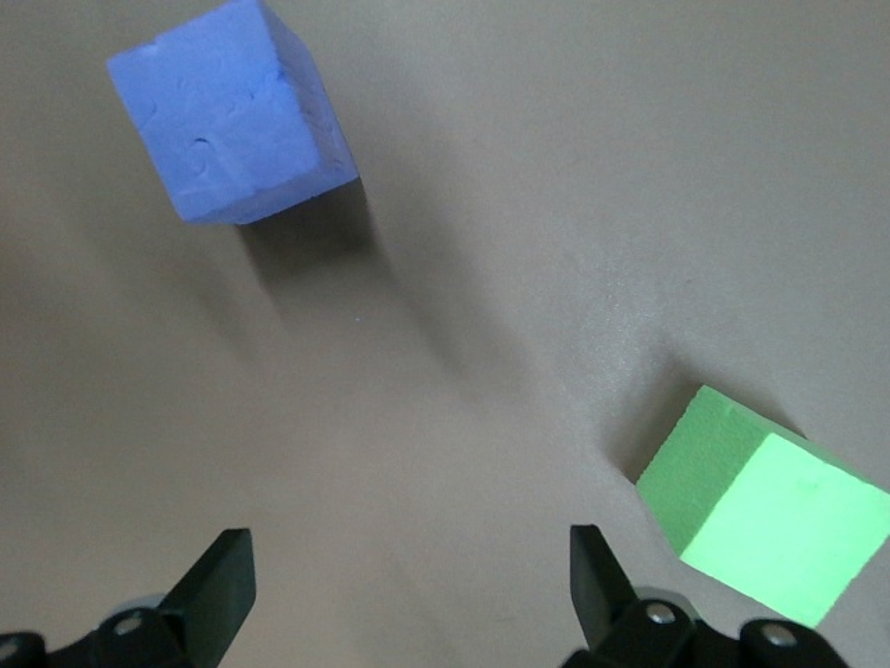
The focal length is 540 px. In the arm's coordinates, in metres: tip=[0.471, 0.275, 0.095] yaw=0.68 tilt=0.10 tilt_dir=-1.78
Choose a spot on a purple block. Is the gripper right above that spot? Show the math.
Purple block: at (224, 96)
Going straight down, the gripper lands at: (440, 422)
Offset right in the image ≈ -0.068 m
Offset up in the image ≈ 0.139 m
Image right, in the arm's axes = (cos(yaw), sin(yaw)) = (cos(0.68), sin(0.68)) = (0.778, 0.629)
Image up, in the arm's axes = (-sin(yaw), cos(yaw)) = (-0.629, 0.778)
Move = offset right × image right + offset up × image up = -0.068 × (0.778, 0.629) + 0.139 × (-0.629, 0.778) = (-0.140, 0.065) m
Target = tip + move = (0.471, 0.275) + (-0.140, 0.065) = (0.331, 0.340) m
Length of the move = √((-0.140)² + 0.065²) = 0.154 m
Lined up (within 0.02 m)? 0.154 ≥ 0.02, so no
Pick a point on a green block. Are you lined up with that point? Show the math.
Green block: at (755, 507)
Going straight down, the gripper lands at: (440, 422)
Offset right in the image ≈ 0.123 m
Offset up in the image ≈ -0.012 m
Image right, in the arm's axes = (cos(yaw), sin(yaw)) = (cos(0.68), sin(0.68)) = (0.778, 0.629)
Image up, in the arm's axes = (-sin(yaw), cos(yaw)) = (-0.629, 0.778)
Move = offset right × image right + offset up × image up = 0.123 × (0.778, 0.629) + (-0.012) × (-0.629, 0.778) = (0.103, 0.068) m
Target = tip + move = (0.471, 0.275) + (0.103, 0.068) = (0.574, 0.343) m
Length of the move = √(0.103² + 0.068²) = 0.123 m
Lined up (within 0.02 m)? 0.123 ≥ 0.02, so no
